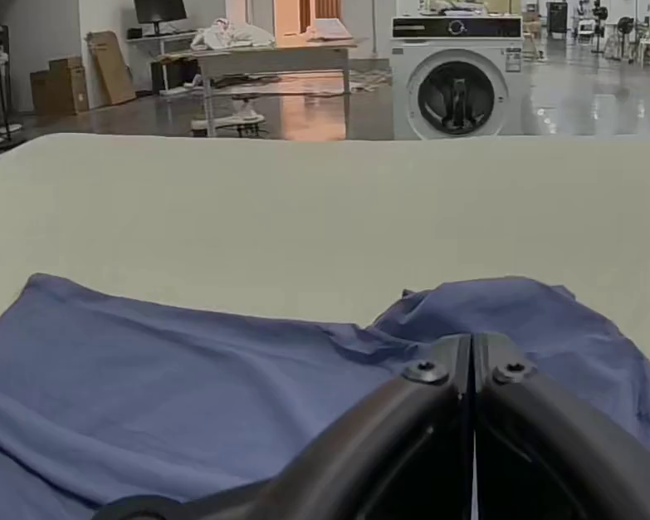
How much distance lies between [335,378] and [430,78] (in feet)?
6.141

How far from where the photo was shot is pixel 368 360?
400mm

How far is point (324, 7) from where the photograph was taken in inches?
265.02

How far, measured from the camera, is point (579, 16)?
6.121 meters

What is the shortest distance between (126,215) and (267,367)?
1.556 ft

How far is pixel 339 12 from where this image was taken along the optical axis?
646.8cm

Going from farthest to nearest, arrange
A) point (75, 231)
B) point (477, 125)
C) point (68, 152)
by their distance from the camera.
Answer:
point (477, 125), point (68, 152), point (75, 231)

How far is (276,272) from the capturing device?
1.873 feet

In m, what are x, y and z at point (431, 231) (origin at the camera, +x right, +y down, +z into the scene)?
(0.139, -0.037, 0.615)

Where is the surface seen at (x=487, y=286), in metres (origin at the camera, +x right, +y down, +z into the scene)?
(0.136, 0.025, 0.390)

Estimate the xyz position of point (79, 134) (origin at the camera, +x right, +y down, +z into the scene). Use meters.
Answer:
(-0.773, -0.320, 1.332)

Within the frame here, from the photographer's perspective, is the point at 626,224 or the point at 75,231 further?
the point at 75,231

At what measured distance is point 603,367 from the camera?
30.9 centimetres

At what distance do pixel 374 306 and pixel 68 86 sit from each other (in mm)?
5763

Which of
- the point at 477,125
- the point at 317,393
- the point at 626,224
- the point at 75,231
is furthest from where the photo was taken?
the point at 477,125

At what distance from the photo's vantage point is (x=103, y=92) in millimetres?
5293

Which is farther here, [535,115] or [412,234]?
[535,115]

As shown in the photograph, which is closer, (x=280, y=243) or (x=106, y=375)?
(x=106, y=375)

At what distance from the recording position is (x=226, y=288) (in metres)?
0.548

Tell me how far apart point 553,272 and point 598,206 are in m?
0.214

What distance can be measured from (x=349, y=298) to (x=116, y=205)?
51.6 centimetres

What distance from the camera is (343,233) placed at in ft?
2.113

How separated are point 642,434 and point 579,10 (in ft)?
26.612
